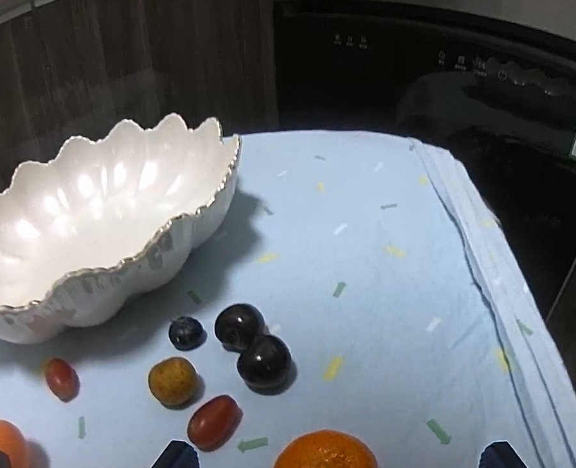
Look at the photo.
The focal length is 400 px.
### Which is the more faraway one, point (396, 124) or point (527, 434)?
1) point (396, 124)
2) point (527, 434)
1)

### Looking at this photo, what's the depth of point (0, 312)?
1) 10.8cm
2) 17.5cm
2)

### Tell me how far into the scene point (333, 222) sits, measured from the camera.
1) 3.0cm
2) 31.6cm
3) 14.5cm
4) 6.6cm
2)

